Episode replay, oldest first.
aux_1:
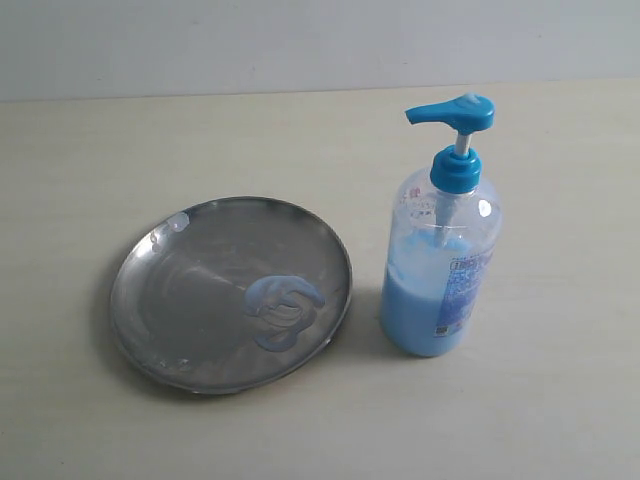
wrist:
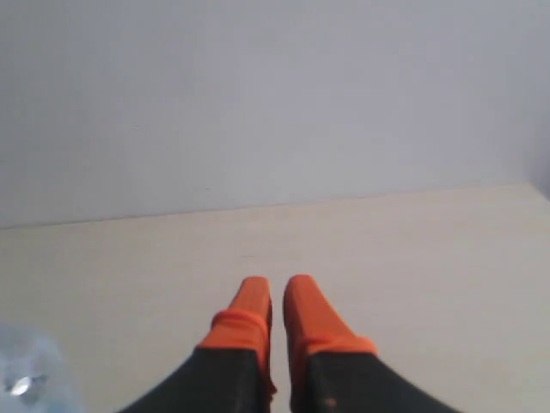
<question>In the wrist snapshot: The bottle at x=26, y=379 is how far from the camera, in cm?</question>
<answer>The camera is separated from the bottle at x=26, y=379 by 25.6cm.</answer>
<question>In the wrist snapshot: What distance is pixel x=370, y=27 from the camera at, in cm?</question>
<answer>Along the camera's viewing axis, pixel x=370, y=27 is 58.6cm out.</answer>
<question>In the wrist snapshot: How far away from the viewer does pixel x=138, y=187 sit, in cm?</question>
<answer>The picture puts pixel x=138, y=187 at a depth of 71.3cm.</answer>
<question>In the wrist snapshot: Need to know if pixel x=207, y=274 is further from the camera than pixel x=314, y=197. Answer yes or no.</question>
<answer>No.</answer>
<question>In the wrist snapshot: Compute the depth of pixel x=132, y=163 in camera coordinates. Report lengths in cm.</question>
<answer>The distance between the lens and pixel x=132, y=163 is 69.1cm.</answer>
